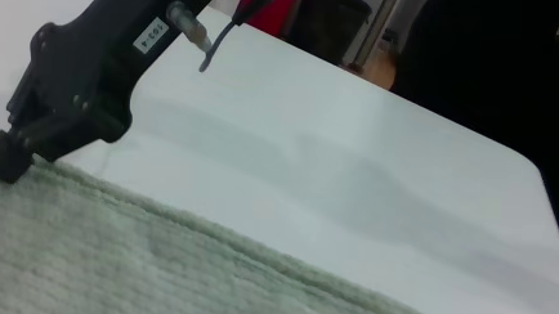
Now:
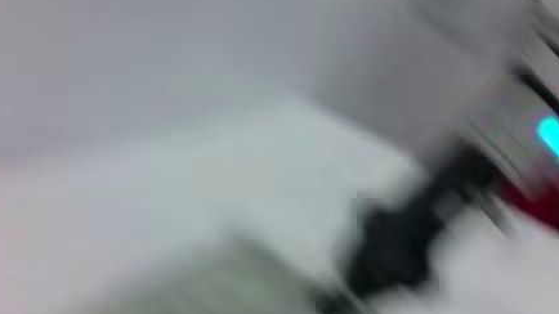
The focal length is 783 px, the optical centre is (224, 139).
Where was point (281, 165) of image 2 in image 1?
hidden
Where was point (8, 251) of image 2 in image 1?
out of view
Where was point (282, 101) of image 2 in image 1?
hidden
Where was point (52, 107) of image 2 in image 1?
out of view
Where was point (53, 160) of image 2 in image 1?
out of view
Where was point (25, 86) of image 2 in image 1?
out of view
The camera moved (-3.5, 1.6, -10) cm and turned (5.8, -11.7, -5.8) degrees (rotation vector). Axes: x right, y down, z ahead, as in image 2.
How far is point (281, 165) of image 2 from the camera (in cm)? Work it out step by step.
In image 1: hidden, so can't triangulate
Depth ≈ 58.3 cm
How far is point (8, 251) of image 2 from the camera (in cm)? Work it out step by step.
In image 1: out of view, so can't triangulate
Depth ≈ 38.6 cm
